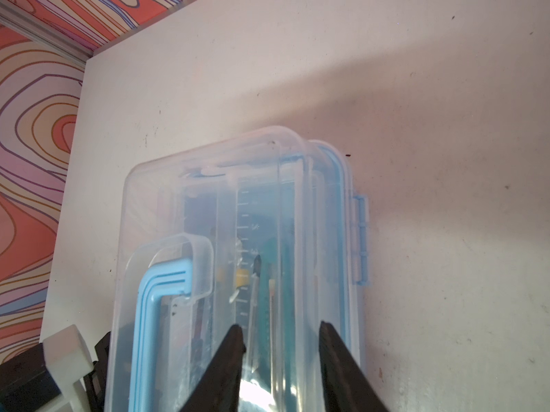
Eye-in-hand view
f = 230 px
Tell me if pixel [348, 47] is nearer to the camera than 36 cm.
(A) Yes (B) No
A
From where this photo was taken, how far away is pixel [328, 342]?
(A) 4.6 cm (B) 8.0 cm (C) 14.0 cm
B
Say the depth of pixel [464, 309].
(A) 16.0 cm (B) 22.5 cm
A
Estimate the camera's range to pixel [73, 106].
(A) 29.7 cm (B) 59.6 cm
B
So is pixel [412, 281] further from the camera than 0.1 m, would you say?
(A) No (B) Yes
B
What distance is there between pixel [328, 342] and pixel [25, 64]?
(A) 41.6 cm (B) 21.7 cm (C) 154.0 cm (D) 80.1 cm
D
